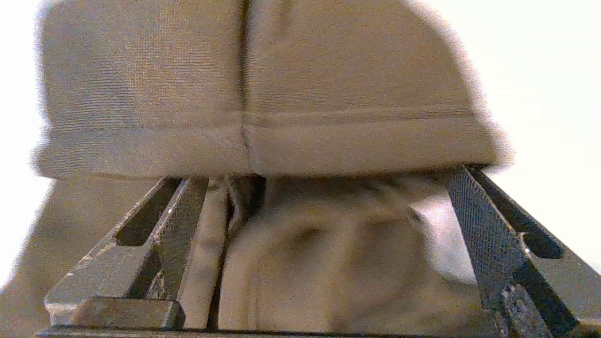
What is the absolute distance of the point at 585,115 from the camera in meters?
0.189

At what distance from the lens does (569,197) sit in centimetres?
18.7

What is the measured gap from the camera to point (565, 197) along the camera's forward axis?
18.7cm

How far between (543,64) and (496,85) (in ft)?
0.107

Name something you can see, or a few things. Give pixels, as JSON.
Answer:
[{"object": "hood", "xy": [263, 140]}]

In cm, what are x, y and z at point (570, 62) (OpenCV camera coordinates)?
(17.0, -6.8, 19.0)

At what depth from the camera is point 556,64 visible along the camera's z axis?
0.190 meters

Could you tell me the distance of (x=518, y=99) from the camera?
191 millimetres

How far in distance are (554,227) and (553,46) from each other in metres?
0.114

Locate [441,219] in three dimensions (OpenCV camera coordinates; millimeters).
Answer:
(79, 28, 170)

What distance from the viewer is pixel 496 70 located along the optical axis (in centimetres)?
19.1

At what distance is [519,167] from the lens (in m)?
0.189

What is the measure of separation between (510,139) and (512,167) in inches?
0.70

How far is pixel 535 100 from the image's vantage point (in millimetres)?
190

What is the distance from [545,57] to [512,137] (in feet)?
0.180
